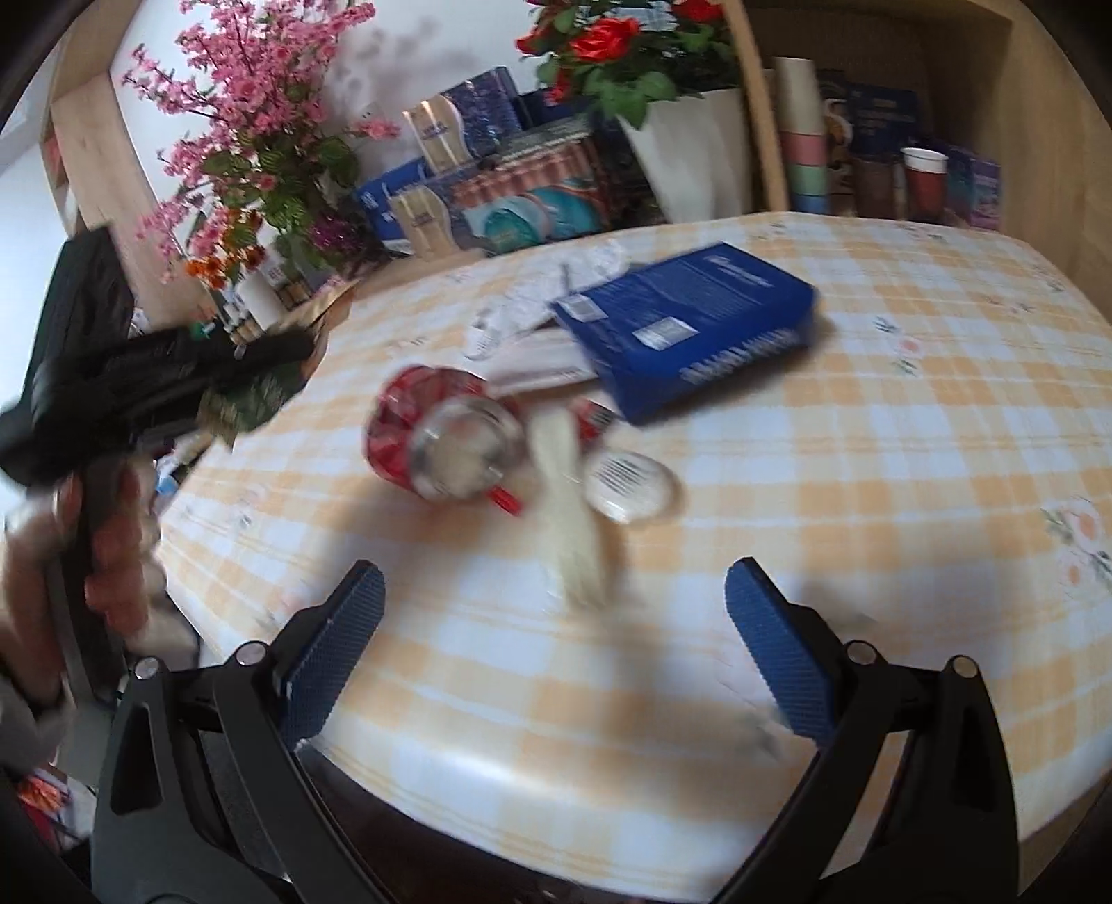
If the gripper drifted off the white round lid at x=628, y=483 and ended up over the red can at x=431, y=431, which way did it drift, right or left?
Left
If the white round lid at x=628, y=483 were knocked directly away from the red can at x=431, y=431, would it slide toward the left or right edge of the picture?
Right
